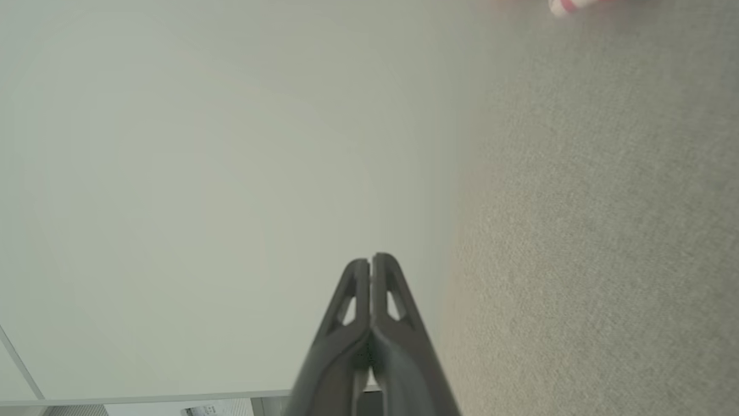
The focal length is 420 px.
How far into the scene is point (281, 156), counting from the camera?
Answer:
around 71.5 cm
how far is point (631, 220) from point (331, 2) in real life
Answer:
around 58.5 cm
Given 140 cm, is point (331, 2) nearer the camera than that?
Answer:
yep
